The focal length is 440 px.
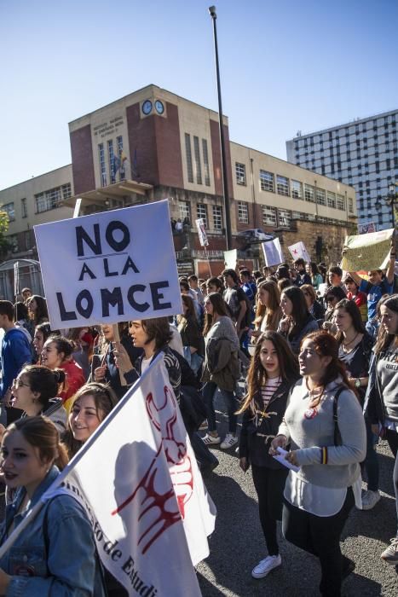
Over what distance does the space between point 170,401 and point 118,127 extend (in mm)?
31858

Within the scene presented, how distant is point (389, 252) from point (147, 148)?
26.3 meters

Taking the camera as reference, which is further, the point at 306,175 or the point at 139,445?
the point at 306,175

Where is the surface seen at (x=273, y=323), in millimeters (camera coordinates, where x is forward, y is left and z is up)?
(5477, -924, -310)

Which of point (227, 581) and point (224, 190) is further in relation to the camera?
point (224, 190)

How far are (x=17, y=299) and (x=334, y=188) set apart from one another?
5389 cm

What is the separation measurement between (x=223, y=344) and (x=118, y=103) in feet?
98.1

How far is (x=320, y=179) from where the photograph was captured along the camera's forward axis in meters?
54.0

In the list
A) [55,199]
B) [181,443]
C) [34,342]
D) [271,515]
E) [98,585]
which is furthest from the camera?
[55,199]

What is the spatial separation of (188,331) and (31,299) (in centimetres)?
242

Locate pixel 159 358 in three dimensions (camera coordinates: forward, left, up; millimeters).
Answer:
(2281, 201, -308)

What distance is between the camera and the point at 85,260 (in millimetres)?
2982

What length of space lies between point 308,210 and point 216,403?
47.0 m

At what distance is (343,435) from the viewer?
2.42 metres

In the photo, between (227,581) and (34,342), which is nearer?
(227,581)

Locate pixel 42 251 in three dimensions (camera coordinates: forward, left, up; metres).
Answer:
(2.99, 1.06, 0.32)

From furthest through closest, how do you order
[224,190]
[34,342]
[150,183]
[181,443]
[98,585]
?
1. [150,183]
2. [224,190]
3. [34,342]
4. [181,443]
5. [98,585]

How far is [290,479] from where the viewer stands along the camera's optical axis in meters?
2.66

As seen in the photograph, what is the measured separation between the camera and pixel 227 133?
36.0 m

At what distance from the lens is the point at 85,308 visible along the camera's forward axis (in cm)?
296

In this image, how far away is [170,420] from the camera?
2.33 metres

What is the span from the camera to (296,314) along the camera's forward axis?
4629 millimetres

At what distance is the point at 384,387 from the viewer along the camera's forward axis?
3258 mm
